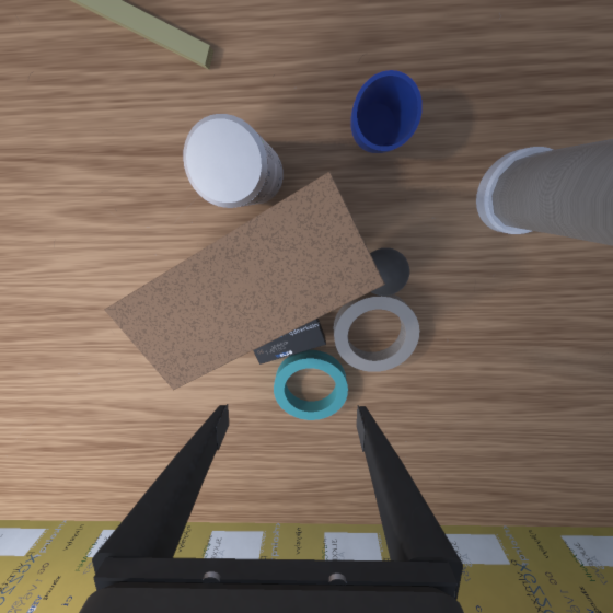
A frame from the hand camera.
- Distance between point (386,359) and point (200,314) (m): 0.26 meters
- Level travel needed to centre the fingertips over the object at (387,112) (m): 0.20 meters
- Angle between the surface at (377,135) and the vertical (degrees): 90°
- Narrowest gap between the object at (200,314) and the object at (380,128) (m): 0.05 meters
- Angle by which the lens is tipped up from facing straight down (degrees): 21°
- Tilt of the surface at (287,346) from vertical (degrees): 90°
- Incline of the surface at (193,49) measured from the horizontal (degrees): 0°
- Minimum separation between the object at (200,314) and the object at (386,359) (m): 0.05 meters
